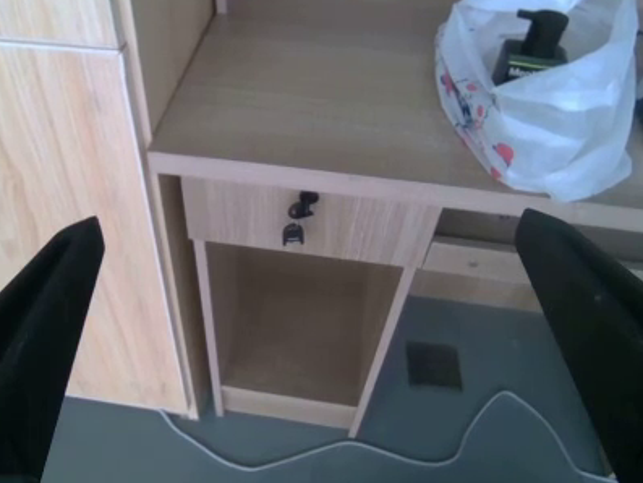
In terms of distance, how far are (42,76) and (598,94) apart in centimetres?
46.3

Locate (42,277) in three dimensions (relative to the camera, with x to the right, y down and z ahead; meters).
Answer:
(-0.055, 0.007, 0.099)

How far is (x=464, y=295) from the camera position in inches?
46.56

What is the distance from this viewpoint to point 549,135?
18.41 inches

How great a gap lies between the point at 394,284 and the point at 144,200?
32.8 centimetres

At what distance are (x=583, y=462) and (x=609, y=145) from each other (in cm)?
73.9

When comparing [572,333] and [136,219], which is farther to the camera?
[136,219]

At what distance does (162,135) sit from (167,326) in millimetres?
298

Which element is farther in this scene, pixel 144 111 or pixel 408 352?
pixel 408 352

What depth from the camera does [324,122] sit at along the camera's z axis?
0.566 m

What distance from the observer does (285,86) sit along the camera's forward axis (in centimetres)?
60.1

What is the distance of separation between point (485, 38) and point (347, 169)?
9.09 inches

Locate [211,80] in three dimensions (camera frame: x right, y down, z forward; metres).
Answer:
(-0.126, -0.182, 0.596)

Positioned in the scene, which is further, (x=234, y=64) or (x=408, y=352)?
(x=408, y=352)

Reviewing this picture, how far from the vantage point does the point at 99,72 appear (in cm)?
44.7

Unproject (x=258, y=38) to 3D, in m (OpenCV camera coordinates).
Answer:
(-0.081, -0.253, 0.664)

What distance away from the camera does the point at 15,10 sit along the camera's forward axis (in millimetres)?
411

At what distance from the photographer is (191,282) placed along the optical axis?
0.730m

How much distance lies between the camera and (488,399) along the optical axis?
1060mm

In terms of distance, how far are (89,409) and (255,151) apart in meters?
0.676

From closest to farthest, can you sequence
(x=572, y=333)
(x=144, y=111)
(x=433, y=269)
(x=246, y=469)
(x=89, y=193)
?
(x=572, y=333) < (x=144, y=111) < (x=89, y=193) < (x=433, y=269) < (x=246, y=469)

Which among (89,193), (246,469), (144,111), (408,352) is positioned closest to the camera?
(144,111)

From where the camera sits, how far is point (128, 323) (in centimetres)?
71.0
